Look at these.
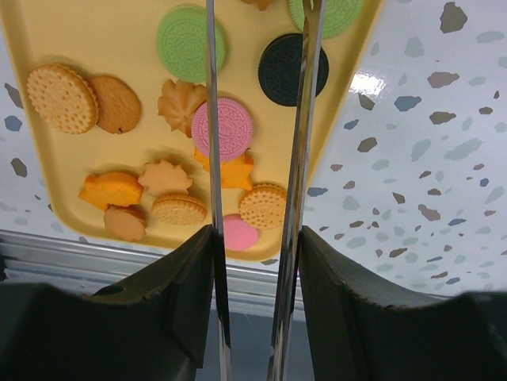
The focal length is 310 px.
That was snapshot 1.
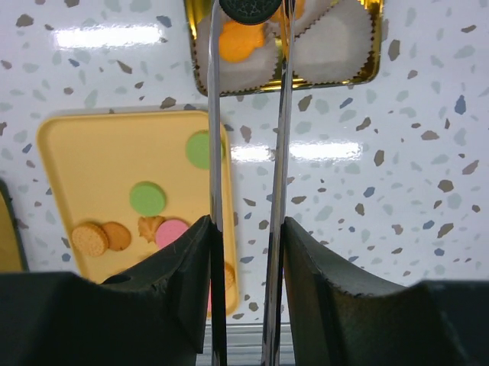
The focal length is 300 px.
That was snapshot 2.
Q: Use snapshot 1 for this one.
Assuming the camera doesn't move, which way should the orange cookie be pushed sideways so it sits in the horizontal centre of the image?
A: right
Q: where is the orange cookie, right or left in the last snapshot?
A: left
